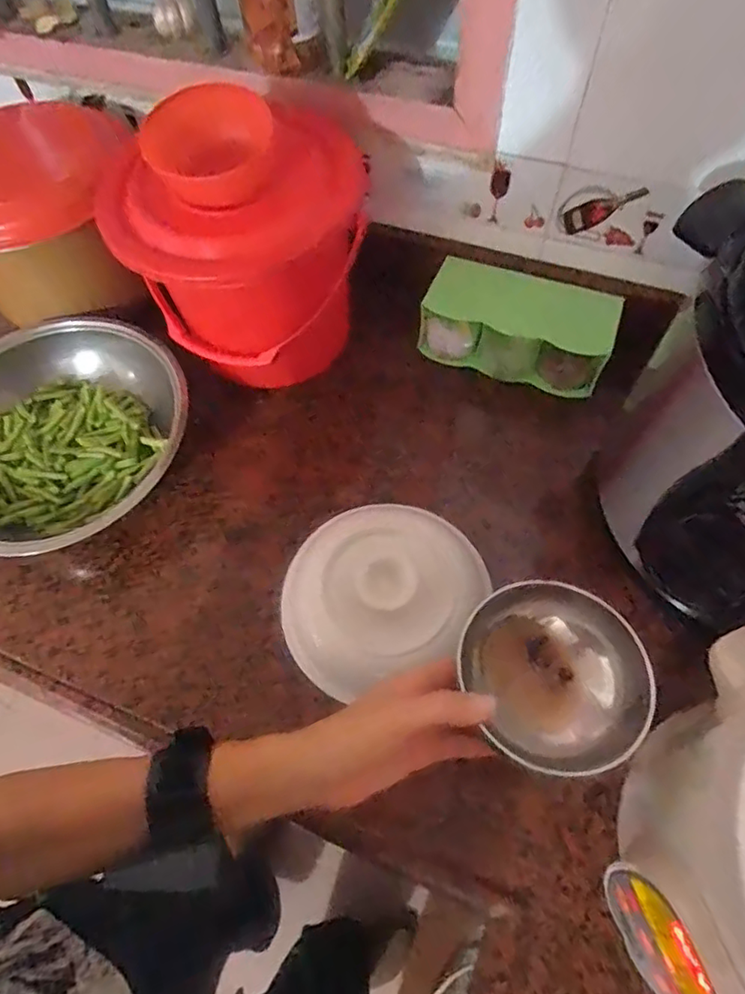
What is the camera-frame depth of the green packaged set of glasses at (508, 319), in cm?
64.6
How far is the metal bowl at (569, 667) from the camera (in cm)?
39.8
